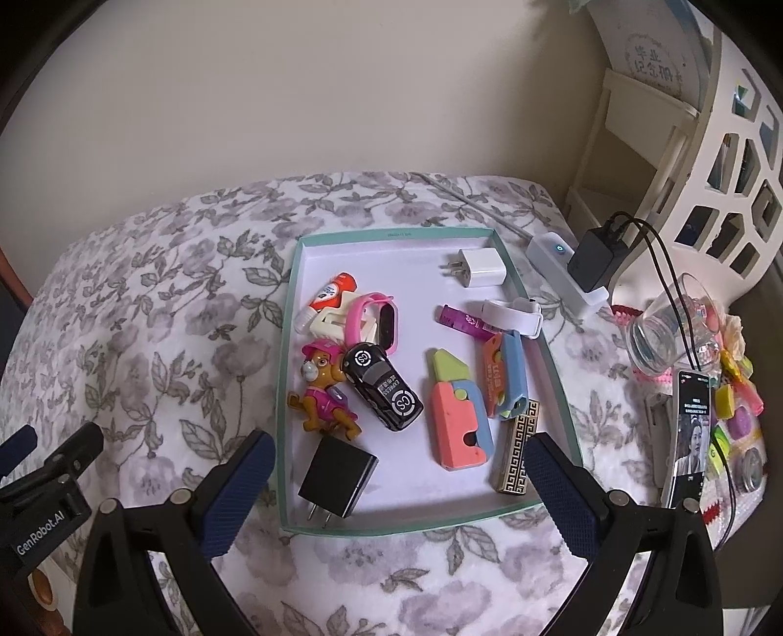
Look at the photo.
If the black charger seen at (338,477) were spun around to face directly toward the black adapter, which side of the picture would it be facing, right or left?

Right.

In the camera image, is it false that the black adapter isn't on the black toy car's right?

Yes.

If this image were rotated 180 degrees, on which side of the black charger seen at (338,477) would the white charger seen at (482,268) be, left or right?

Left.

